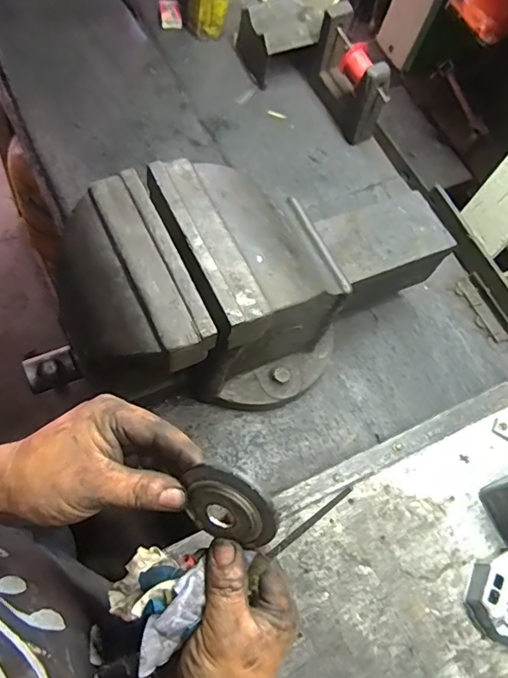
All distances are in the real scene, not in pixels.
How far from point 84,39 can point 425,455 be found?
0.98 m

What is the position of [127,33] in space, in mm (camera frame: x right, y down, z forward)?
(-241, -571, 1007)

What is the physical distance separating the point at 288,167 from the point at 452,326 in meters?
0.40

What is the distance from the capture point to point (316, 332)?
26.59 inches

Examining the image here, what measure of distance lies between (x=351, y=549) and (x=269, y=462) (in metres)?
0.15

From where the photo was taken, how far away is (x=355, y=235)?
2.271 feet

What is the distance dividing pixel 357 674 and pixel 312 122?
88.6 centimetres

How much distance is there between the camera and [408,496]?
66.9 centimetres

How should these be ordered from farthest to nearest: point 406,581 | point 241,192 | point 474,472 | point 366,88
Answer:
point 366,88, point 474,472, point 406,581, point 241,192

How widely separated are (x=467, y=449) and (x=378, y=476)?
142 millimetres

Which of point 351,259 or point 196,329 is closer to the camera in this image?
point 196,329

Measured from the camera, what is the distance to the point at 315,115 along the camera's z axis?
3.214 feet

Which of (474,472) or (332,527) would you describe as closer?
(332,527)

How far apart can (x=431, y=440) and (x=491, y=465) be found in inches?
3.47

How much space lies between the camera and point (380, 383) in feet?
2.58

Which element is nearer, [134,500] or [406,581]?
[134,500]

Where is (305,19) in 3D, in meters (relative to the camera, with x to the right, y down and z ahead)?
(0.090, -0.567, 0.973)

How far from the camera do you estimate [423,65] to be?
147.9 centimetres

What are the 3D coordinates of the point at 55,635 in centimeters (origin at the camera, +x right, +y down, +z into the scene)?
(-13.7, 20.5, 32.2)

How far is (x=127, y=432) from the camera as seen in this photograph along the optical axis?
1.081ft

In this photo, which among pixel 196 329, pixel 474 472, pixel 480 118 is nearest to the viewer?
pixel 196 329

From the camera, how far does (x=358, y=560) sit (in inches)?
24.34

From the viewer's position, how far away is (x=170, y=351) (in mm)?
447
